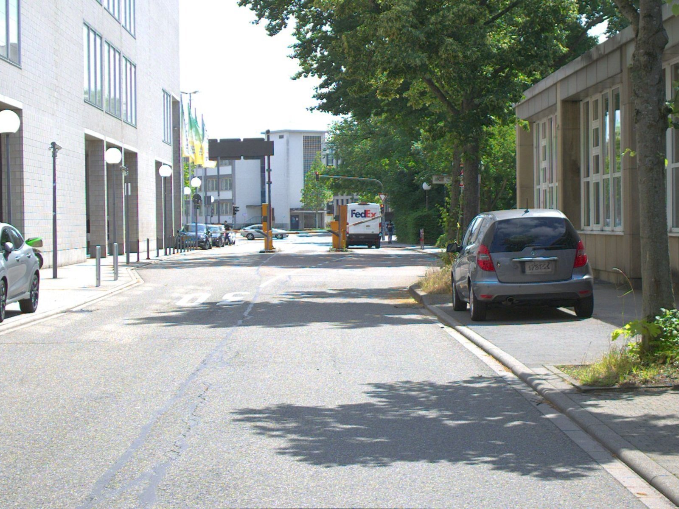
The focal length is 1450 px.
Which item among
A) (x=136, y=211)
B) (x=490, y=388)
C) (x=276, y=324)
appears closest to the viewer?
(x=490, y=388)

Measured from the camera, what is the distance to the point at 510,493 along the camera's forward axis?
8.31 m

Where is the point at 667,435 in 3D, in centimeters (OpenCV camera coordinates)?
(225, 124, 1004)

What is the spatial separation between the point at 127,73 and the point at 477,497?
183 feet

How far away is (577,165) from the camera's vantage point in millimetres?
35300

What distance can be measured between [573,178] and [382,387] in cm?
2317

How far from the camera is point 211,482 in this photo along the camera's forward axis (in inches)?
333

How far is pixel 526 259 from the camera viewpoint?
67.5 feet

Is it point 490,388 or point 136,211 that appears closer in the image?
point 490,388

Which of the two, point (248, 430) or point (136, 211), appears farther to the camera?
point (136, 211)

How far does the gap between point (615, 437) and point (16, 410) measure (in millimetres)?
4868

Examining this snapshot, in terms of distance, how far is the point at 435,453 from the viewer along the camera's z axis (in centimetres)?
958

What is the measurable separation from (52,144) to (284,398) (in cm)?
3388

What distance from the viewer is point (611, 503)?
26.1ft

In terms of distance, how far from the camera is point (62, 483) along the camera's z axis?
8.44 m

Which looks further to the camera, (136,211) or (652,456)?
(136,211)

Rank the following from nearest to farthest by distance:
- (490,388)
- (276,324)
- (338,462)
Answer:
(338,462) → (490,388) → (276,324)

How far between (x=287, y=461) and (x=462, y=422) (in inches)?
87.3

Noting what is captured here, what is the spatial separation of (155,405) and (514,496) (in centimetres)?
454

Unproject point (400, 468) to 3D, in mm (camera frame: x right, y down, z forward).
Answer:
(378, 1321, 9043)

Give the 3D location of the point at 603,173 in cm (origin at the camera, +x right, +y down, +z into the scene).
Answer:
(616, -187, 3401)

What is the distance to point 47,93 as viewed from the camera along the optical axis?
44.3m

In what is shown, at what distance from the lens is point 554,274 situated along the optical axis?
809 inches
